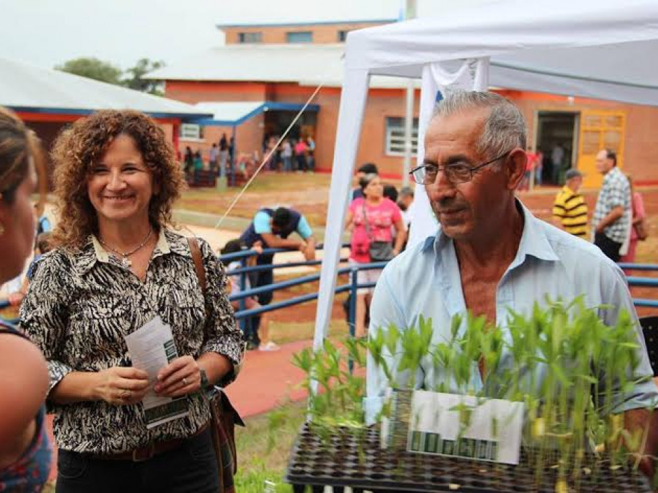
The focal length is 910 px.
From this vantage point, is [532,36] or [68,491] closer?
[68,491]

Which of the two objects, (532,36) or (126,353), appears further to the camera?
(532,36)

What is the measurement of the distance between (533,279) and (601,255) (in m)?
0.18

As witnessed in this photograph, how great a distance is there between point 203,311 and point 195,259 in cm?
18

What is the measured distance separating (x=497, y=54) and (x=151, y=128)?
3.00 m

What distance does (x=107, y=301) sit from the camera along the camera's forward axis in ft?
9.07

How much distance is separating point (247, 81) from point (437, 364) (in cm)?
4063

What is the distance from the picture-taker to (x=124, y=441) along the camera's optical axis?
2720 millimetres

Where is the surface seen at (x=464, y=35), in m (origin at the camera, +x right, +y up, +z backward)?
(0.82, 1.27, -5.50)

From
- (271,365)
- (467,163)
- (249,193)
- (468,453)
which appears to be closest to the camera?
(468,453)

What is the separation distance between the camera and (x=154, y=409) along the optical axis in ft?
9.06

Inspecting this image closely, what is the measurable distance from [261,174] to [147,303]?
38.8 meters

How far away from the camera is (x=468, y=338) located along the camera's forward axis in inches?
69.5

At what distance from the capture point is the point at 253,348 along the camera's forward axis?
9.37 meters

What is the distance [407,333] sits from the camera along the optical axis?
177 cm

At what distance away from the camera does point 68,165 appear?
294 centimetres

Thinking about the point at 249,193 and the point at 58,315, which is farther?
the point at 249,193

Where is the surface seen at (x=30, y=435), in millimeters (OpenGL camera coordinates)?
(-506, -321, -1551)

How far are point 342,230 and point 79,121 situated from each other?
10.9ft

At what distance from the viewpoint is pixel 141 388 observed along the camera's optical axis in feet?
8.74

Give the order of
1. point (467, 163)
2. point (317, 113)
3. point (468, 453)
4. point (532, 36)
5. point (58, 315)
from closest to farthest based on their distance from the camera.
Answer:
point (468, 453) < point (467, 163) < point (58, 315) < point (532, 36) < point (317, 113)

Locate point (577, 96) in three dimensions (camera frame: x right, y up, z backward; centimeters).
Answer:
(226, 137, -829)

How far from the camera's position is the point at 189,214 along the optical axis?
1050 inches
